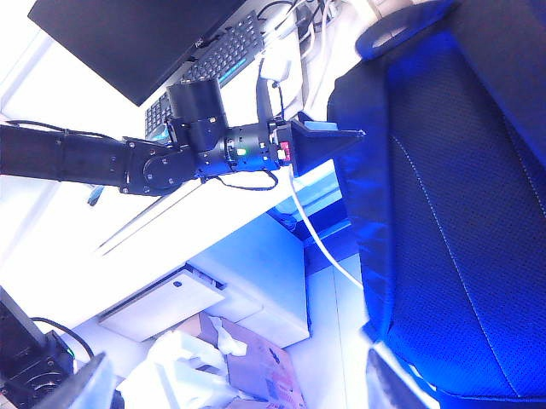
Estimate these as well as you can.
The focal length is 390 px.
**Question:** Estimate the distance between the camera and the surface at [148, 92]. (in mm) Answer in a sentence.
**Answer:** Along the camera's viewing axis, the surface at [148, 92] is 1050mm out.

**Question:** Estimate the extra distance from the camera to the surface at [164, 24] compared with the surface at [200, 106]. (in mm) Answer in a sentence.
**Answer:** Taking the surface at [200, 106] as the reference, the surface at [164, 24] is farther away by 500mm.

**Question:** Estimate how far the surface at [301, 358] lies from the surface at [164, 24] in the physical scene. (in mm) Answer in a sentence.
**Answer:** The 3D distance between the surface at [164, 24] and the surface at [301, 358] comes to 1074mm.

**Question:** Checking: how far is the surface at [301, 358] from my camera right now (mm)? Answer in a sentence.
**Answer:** The distance between the lens and the surface at [301, 358] is 1299mm.

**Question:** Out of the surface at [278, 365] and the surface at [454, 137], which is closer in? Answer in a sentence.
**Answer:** Comparing the surface at [278, 365] and the surface at [454, 137], the smaller distance from the camera belongs to the surface at [454, 137].

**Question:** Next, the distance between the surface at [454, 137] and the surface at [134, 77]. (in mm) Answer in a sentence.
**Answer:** The straight-line distance between the surface at [454, 137] and the surface at [134, 77] is 882mm.

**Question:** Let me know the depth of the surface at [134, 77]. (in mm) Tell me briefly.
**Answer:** The surface at [134, 77] lies at roughly 1023mm from the camera.

